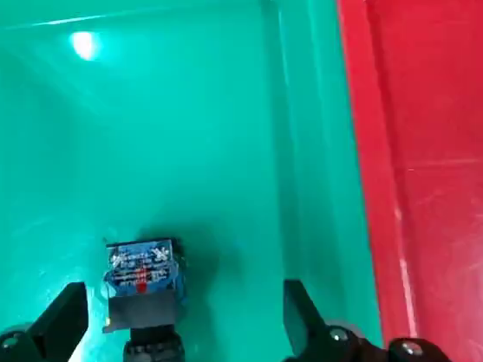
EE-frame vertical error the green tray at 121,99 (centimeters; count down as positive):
-8.9
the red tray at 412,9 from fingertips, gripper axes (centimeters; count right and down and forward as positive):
(13.0, -14.2, 5.9)
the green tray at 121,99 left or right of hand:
left
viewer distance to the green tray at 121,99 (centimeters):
20.8
